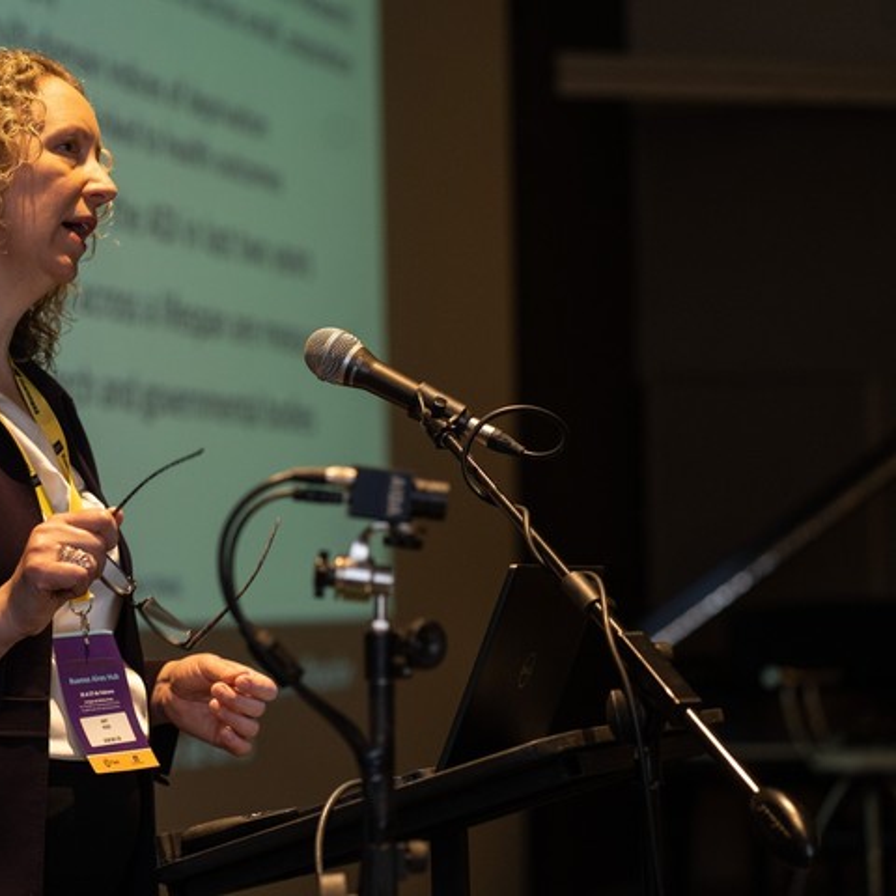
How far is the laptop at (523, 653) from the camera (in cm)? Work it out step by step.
Edge pixels: (524, 563), (451, 768)
Real span parallel to the image plane: about 18.6 cm
Span in pixels = sqrt((524 - 451)^2 + (768 - 563)^2) = 218 px
Focal length: about 5770 px
Depth = focal length * real span / span in pixels = 5770 * 18.6 / 218 = 492.3 cm
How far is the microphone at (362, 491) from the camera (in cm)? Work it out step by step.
Edge pixels: (276, 481), (448, 500)
Real span parallel to the image plane: about 14.1 cm
Span in pixels = sqrt((448 - 276)^2 + (500 - 481)^2) = 173 px
Depth = focal length * real span / span in pixels = 5770 * 14.1 / 173 = 470.3 cm
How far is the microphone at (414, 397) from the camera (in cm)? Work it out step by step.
Edge pixels: (304, 357), (537, 453)
Real span parallel to the image plane: about 21.6 cm
Span in pixels = sqrt((537 - 304)^2 + (453 - 357)^2) = 252 px
Depth = focal length * real span / span in pixels = 5770 * 21.6 / 252 = 494.6 cm
